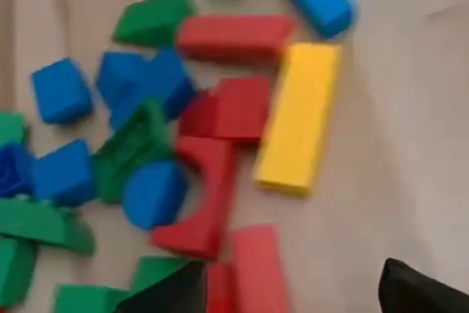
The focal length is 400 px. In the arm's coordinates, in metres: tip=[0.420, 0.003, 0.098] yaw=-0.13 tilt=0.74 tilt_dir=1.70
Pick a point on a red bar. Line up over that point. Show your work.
Red bar: pixel (266, 304)
Spot straight below the gripper: (327, 310)
Gap right in the picture ≈ -0.029 m
Gap up in the picture ≈ 0.002 m
Picture right, in the arm's axes = (cos(yaw), sin(yaw)) = (cos(-0.13), sin(-0.13)) = (0.992, -0.130)
Picture up, in the arm's axes = (-sin(yaw), cos(yaw)) = (0.130, 0.992)
Move = gap right × picture right + gap up × picture up = -0.029 × (0.992, -0.130) + 0.002 × (0.130, 0.992) = (-0.029, 0.006) m
New position = tip + move = (0.420, 0.003) + (-0.029, 0.006) = (0.391, 0.009) m
Length of the move = √((-0.029)² + 0.006²) = 0.030 m
Already lined up (within 0.02 m)? 0.030 ≥ 0.02, so no
